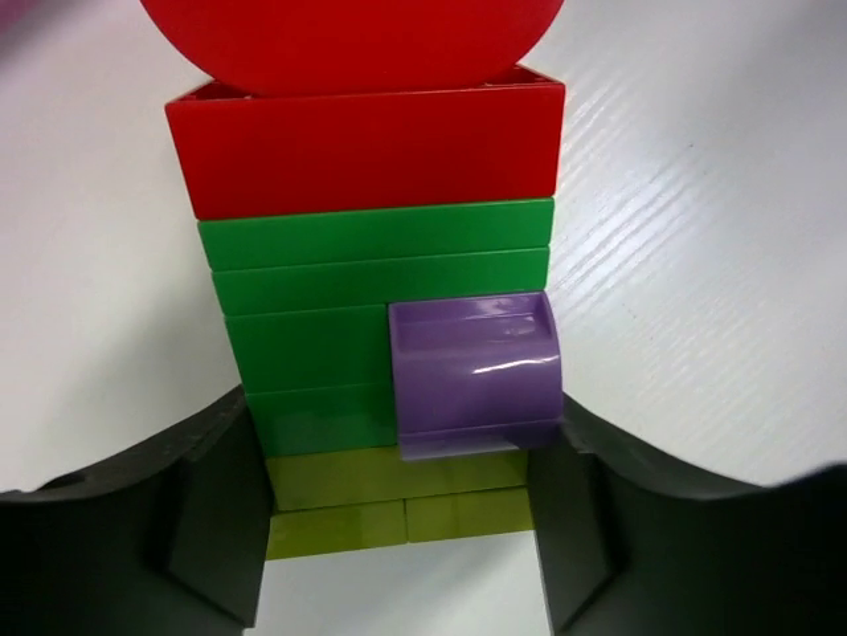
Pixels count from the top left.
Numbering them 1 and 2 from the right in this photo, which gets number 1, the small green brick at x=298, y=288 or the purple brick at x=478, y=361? the purple brick
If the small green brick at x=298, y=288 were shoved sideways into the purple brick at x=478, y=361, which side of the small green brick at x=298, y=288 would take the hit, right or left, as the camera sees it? right
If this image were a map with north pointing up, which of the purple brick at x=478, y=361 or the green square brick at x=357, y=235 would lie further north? the green square brick
